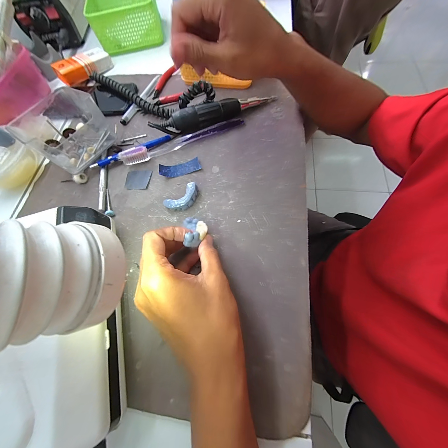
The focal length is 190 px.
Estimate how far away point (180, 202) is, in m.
0.237
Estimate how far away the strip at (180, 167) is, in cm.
26.8
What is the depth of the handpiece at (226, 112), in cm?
28.9
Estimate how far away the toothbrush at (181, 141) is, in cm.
27.8
